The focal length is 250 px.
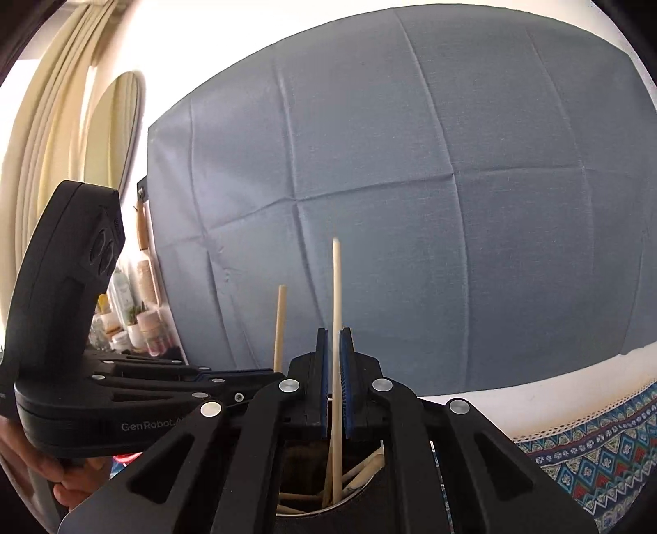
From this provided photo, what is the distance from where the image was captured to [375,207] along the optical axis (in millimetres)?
297

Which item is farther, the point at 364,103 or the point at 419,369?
the point at 419,369

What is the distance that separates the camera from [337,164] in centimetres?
30.3

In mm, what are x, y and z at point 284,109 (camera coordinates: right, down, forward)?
(-63, -240, 311)

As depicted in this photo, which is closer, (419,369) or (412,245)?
(412,245)

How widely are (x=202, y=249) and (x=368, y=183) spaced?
307 millimetres

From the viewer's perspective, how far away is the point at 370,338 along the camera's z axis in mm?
337

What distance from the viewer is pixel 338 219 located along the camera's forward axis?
316mm

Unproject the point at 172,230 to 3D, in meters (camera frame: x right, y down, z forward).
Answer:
(-0.314, -0.087, 0.439)

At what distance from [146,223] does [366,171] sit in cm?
50.2

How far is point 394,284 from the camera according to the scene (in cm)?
30.9

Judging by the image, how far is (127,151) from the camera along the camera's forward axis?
0.445m

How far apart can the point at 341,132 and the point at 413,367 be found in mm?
332

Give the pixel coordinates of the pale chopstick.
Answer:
(337,329)

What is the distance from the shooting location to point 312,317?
0.360m

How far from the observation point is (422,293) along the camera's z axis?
299 millimetres

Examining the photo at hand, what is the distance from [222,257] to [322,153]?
0.233m

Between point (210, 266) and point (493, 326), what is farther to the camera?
point (210, 266)
